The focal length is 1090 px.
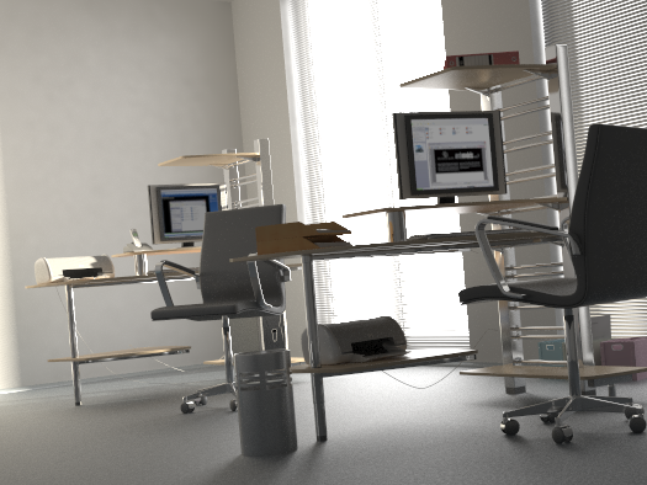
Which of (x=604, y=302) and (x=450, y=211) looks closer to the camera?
(x=604, y=302)

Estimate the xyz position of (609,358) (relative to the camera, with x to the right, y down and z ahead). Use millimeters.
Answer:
(1407, 574, 5277)

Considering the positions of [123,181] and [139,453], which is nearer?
[139,453]

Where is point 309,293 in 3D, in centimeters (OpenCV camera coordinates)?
(-5, 20, 419)

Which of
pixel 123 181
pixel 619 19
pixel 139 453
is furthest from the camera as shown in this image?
pixel 123 181

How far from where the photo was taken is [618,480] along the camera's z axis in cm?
290

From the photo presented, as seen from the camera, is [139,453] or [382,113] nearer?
[139,453]

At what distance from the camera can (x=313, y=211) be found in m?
8.56

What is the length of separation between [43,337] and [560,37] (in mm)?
4434

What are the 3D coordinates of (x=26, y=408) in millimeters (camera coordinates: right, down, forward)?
(-1771, 996, 6711)

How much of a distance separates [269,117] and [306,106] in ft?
1.24

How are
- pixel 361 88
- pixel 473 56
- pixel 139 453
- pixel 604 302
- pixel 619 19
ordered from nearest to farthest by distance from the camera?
pixel 604 302 < pixel 139 453 < pixel 473 56 < pixel 619 19 < pixel 361 88

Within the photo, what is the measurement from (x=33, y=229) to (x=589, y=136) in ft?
18.5

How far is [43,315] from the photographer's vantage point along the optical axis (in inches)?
325

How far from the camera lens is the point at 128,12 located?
878 cm

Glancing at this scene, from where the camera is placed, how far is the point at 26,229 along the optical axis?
8243 mm

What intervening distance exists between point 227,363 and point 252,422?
71.1 inches

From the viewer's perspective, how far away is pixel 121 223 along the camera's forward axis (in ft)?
28.2

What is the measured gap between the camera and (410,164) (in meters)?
4.70

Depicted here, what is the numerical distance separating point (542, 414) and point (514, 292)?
2.08ft

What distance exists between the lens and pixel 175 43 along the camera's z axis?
29.4ft

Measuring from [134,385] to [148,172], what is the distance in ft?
6.24

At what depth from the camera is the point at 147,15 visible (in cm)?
886
